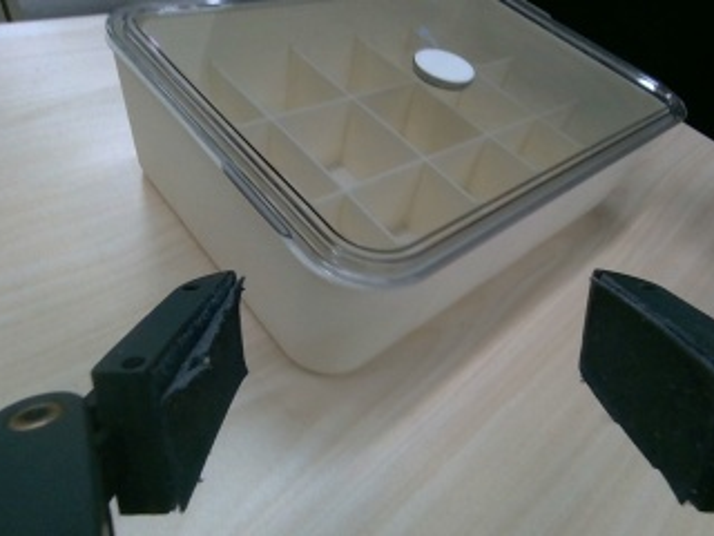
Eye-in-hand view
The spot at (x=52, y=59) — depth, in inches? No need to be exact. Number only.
13
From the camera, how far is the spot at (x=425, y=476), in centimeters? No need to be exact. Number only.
20
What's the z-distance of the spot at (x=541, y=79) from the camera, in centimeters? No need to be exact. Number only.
37
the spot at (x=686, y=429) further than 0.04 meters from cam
yes
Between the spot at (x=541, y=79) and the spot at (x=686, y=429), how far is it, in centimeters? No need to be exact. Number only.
35
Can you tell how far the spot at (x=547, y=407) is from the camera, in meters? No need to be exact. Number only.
0.24
